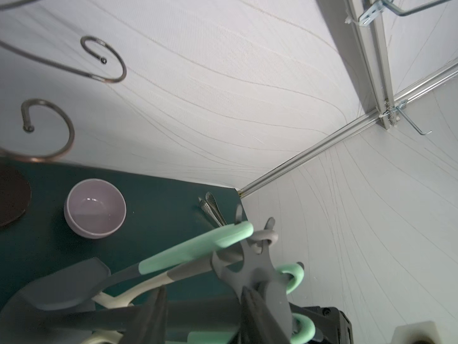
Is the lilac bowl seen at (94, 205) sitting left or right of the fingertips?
Left.
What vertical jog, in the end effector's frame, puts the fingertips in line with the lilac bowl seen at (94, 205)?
Down 16cm.
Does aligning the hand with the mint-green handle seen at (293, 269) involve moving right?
Yes.
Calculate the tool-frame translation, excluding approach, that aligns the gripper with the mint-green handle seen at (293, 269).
Right 6cm; down 2cm.
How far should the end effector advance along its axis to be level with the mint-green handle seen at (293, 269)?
Around 4cm.
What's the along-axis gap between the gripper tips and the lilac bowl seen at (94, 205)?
Around 32cm.
